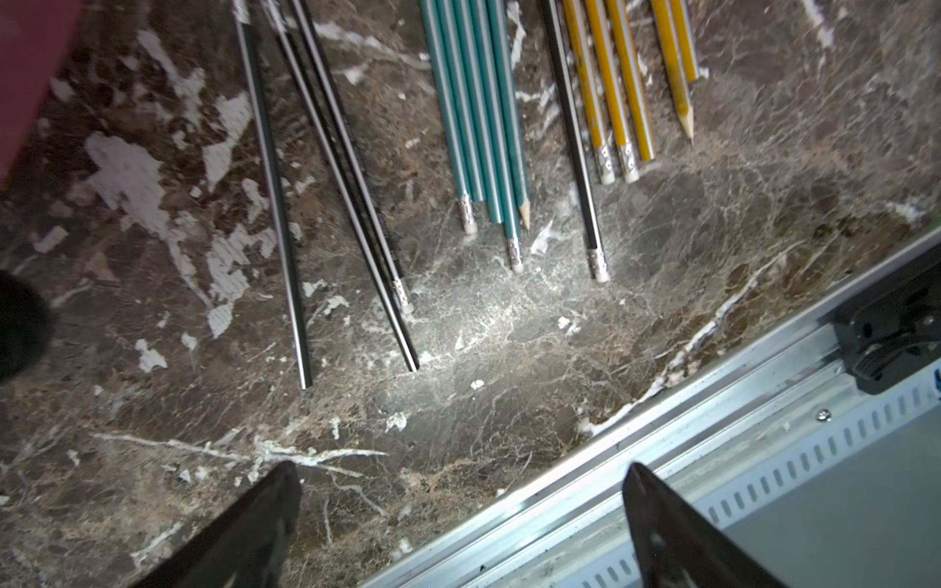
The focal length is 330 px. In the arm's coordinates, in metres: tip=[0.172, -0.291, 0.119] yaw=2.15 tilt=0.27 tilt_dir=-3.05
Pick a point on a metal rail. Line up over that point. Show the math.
Metal rail: at (692, 430)
Going straight down, the gripper lands at: (436, 340)
Error right in the image ≈ 0.183 m
Error up in the image ≈ -0.072 m
Image right, in the arm's axes = (cos(yaw), sin(yaw)) = (cos(2.15), sin(2.15)) = (-0.547, 0.837)
Image up, in the arm's axes = (-sin(yaw), cos(yaw)) = (-0.837, -0.547)
Move = error right × image right + error up × image up = 0.183 × (-0.547, 0.837) + (-0.072) × (-0.837, -0.547) = (-0.040, 0.193) m
Target = tip + move = (0.172, -0.291) + (-0.040, 0.193) = (0.132, -0.098) m
Distance to move = √((-0.040)² + 0.193²) = 0.197 m
Lined up before the move (within 0.02 m)? 0.197 ≥ 0.02, so no
